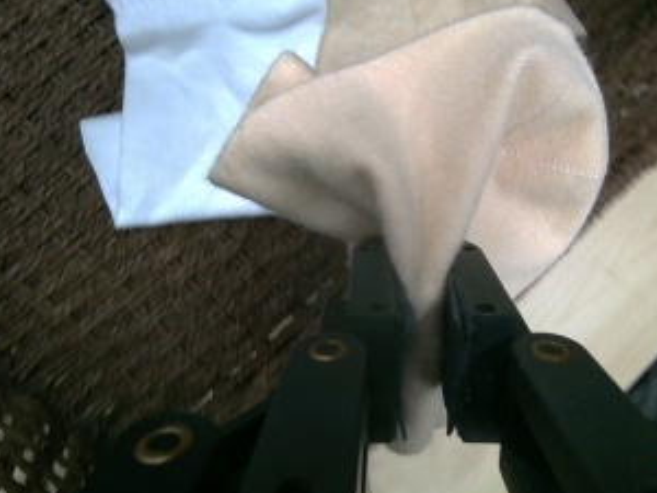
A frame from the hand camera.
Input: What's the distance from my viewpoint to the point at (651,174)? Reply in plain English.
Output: The point at (651,174) lies at roughly 27.7 centimeters from the camera.
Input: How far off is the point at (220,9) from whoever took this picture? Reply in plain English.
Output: Relative to the camera, the point at (220,9) sits at a depth of 20.7 centimeters.
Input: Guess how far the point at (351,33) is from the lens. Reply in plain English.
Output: In this image, the depth of the point at (351,33) is roughly 20.4 centimeters.
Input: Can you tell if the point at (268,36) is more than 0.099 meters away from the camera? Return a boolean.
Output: true
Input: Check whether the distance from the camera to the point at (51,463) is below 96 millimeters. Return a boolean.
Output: false
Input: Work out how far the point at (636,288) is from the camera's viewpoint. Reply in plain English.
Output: In this image, the depth of the point at (636,288) is roughly 28.5 centimeters.
